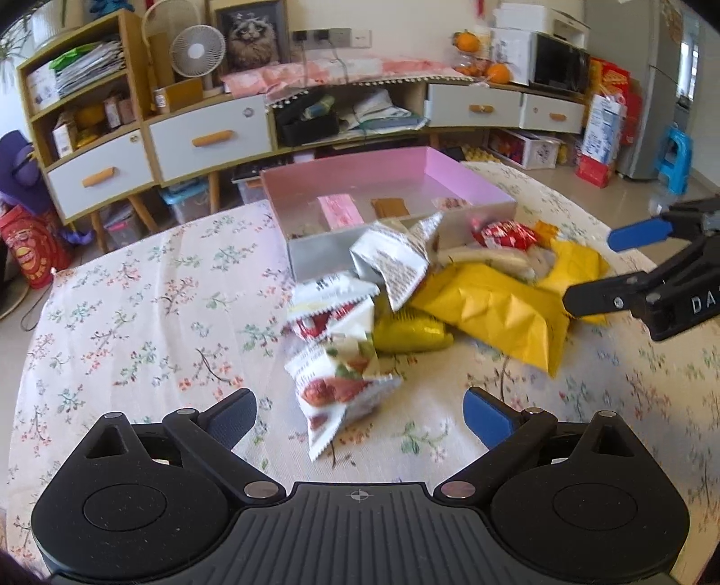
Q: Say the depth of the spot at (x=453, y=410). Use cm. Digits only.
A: 20.9
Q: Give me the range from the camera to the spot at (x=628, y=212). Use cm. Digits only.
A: 115.6
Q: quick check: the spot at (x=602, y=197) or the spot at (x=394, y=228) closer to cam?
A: spot at (x=394, y=228)
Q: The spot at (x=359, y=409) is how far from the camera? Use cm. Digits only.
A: 19.2
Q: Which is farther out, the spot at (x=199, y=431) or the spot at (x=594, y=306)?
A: spot at (x=594, y=306)
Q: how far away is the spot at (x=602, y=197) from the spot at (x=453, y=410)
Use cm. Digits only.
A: 161.1
